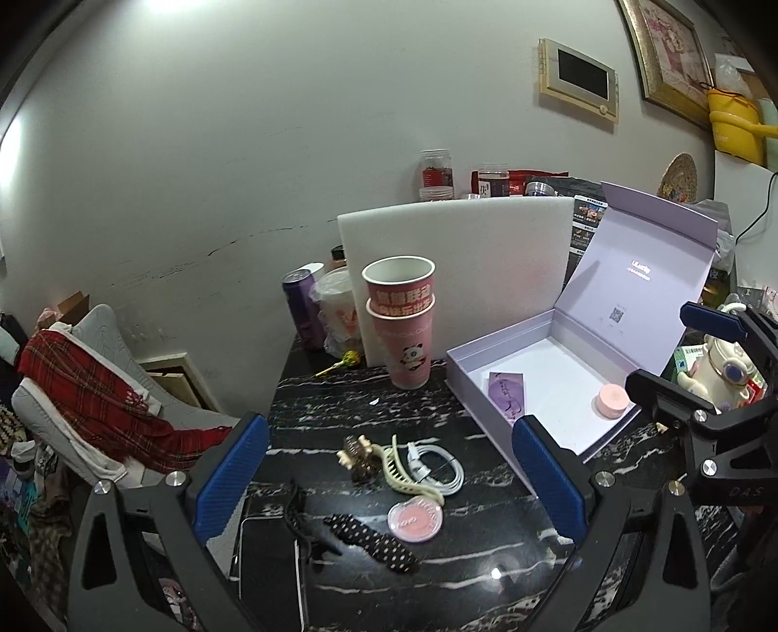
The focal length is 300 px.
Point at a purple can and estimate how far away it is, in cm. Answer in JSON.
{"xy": [304, 311], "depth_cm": 49.6}
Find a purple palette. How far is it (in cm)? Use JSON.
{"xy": [508, 396], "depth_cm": 36.6}
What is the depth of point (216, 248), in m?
0.610
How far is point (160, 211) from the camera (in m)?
0.542
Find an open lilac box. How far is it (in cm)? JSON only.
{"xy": [559, 418], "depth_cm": 33.7}
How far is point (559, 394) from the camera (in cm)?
37.1
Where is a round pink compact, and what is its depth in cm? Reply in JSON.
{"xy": [610, 400], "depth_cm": 31.2}
